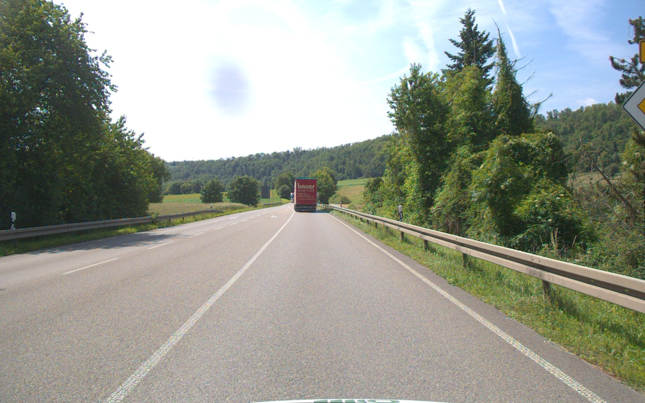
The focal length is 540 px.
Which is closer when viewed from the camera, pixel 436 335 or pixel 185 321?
pixel 436 335

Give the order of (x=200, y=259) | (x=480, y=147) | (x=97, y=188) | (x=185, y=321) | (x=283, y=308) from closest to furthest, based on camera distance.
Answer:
(x=185, y=321), (x=283, y=308), (x=200, y=259), (x=480, y=147), (x=97, y=188)

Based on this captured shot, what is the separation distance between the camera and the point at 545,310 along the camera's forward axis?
24.1 feet

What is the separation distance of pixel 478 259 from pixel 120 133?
3044cm

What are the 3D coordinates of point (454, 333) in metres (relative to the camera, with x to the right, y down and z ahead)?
(1.47, 1.49, 6.29)

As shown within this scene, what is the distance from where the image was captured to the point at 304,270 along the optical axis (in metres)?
12.0

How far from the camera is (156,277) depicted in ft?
35.0

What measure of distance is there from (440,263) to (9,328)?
8573mm

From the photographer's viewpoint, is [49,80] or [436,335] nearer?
[436,335]

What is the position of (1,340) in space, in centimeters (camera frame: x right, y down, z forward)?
(-356, 147, 591)

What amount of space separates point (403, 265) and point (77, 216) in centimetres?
2075

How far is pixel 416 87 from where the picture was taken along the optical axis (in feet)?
99.4

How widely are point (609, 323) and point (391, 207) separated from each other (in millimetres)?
41331

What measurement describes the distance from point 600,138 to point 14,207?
90.2 ft

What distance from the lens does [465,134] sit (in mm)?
29090

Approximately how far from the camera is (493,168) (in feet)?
70.9

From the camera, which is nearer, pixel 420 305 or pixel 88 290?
pixel 420 305

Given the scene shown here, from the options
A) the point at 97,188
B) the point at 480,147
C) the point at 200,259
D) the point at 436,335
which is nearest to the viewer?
the point at 436,335

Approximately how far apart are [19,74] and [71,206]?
8.54 m

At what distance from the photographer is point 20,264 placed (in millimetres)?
14301

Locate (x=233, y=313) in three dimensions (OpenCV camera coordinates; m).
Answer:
(-1.28, 1.50, 7.41)

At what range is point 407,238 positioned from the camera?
19.7 meters

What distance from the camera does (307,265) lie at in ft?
41.7
